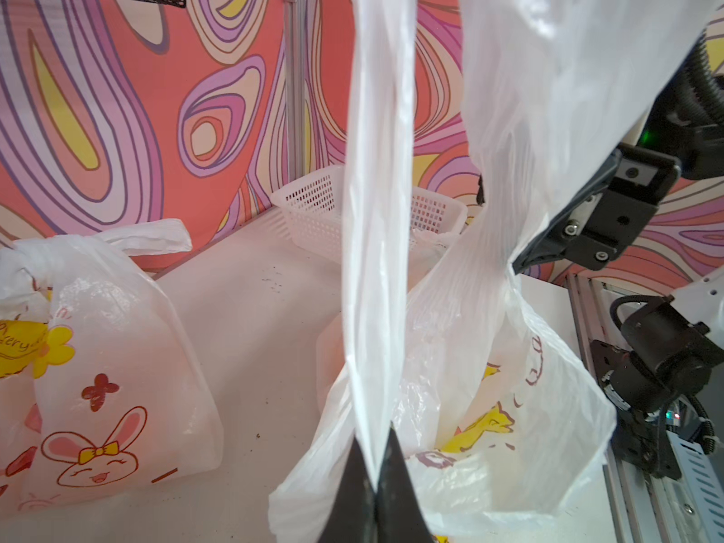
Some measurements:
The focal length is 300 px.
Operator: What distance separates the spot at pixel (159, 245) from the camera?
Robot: About 37.5 cm.
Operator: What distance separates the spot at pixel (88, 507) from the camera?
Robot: About 29.2 cm.
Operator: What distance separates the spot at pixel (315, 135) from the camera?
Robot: About 79.7 cm.
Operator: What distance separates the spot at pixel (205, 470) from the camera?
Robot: About 32.1 cm.
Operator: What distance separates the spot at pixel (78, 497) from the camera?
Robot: About 27.7 cm.
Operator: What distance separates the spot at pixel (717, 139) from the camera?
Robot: About 20.8 cm.
